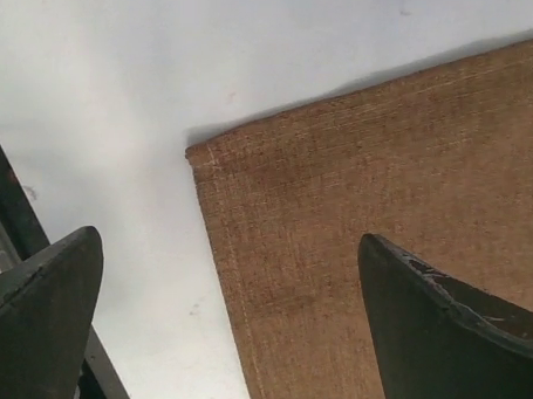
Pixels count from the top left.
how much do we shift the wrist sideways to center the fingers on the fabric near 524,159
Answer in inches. 5.0 in to the right.
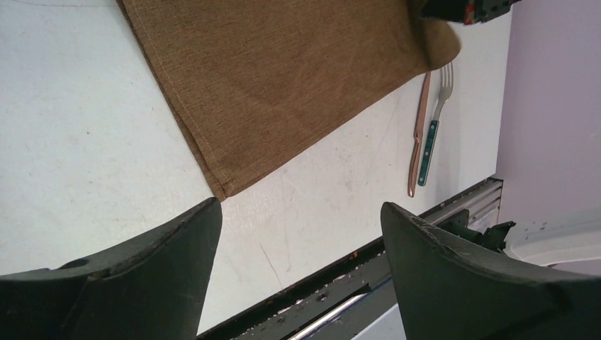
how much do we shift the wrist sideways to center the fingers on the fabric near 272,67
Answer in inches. 1.1 in to the left.
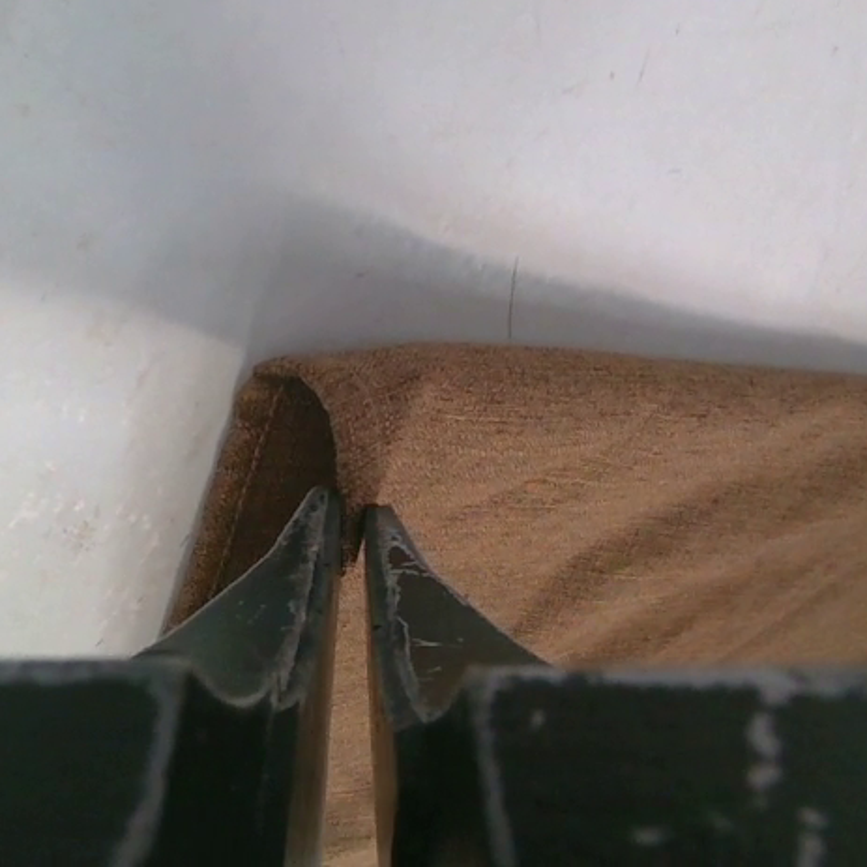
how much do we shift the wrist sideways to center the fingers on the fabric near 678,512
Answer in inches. 4.0 in to the right.
